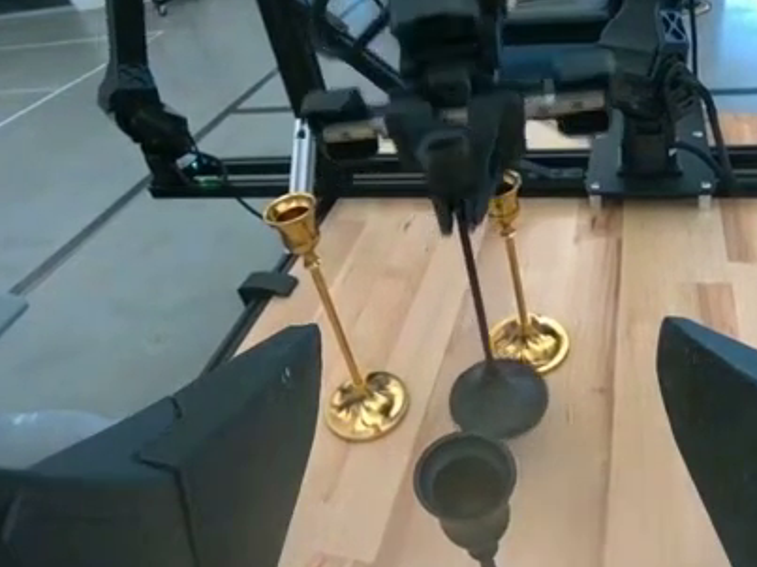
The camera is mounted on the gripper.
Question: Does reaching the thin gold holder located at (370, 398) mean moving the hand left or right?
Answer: Left

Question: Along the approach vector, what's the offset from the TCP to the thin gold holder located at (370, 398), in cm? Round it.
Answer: 30 cm

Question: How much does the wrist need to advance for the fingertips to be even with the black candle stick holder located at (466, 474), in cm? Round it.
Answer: 6 cm

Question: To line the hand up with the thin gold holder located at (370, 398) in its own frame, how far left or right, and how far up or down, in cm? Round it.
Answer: Left: 6 cm; down: 23 cm

